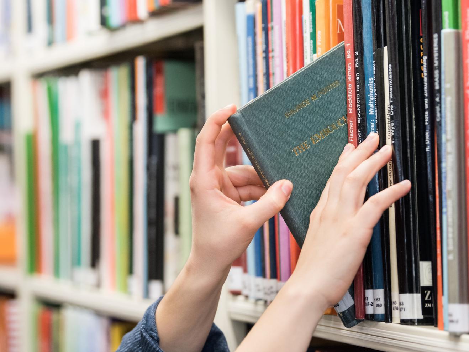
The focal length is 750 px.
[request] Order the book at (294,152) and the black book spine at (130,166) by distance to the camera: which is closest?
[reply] book
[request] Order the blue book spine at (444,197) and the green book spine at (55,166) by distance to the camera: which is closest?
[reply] blue book spine
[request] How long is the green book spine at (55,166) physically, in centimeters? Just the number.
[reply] 30.7
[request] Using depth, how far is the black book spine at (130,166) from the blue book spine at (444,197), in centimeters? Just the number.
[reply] 48.8
